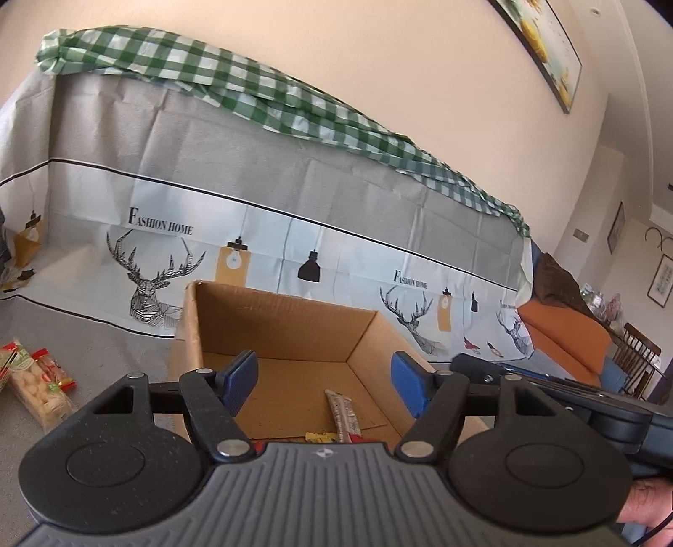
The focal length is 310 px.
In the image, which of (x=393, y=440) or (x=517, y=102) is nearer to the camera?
(x=393, y=440)

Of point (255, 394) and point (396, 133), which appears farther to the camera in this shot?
point (396, 133)

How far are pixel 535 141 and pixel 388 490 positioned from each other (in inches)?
63.91

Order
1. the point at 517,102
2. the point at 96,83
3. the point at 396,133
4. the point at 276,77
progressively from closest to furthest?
the point at 96,83, the point at 276,77, the point at 396,133, the point at 517,102

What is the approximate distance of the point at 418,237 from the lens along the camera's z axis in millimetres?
812

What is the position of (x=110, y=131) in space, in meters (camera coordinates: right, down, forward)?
(-0.370, -0.258, 0.392)

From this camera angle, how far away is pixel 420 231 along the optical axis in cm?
81.2

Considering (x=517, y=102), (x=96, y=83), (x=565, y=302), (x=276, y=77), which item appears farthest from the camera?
(x=565, y=302)

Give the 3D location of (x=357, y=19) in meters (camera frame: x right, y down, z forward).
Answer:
(0.081, -0.709, 0.618)

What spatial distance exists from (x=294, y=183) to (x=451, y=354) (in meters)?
0.584

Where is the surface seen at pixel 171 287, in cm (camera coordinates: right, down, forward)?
(-27.6, 1.0, 50.6)

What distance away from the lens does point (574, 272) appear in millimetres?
2405

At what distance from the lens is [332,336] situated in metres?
0.457

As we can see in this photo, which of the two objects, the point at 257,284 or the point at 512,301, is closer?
the point at 257,284

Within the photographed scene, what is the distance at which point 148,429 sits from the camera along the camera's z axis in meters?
0.060

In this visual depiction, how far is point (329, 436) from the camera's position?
1.122 feet

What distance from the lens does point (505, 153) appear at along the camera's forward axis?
1050mm

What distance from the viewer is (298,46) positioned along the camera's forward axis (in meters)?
0.595

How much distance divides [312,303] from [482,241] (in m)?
0.819

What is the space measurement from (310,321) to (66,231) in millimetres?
447

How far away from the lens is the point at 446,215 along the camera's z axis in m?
0.858

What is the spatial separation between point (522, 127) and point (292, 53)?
3.467ft

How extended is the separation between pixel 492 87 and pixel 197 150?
42.59 inches
